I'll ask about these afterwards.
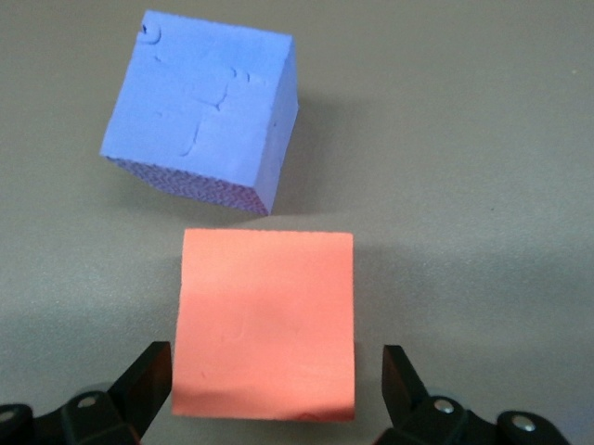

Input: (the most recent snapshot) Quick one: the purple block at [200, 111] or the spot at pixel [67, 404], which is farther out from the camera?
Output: purple block at [200, 111]
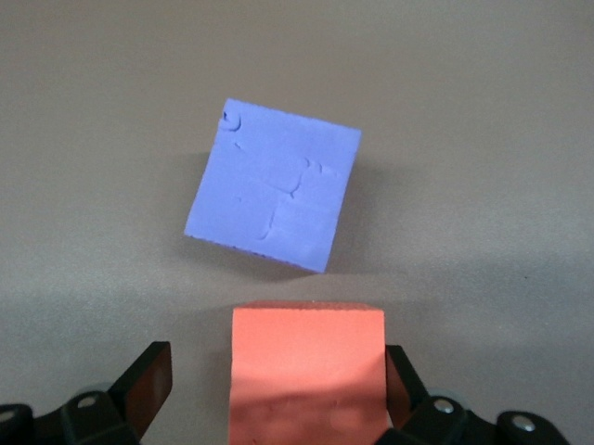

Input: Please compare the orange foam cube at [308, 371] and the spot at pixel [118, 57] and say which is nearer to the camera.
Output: orange foam cube at [308, 371]
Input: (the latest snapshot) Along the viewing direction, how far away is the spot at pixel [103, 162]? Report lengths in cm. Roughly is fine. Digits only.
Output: 21
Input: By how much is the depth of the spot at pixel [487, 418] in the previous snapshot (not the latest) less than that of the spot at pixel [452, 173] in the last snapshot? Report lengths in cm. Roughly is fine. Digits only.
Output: 4
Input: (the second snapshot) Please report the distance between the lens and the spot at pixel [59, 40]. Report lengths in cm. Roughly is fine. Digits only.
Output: 22
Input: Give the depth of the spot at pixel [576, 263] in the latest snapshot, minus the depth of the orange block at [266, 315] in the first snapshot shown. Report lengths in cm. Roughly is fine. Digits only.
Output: 8
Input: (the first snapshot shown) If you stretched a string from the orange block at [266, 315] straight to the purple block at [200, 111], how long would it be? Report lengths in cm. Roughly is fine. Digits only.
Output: 8
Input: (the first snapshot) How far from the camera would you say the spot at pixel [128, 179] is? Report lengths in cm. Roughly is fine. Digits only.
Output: 19
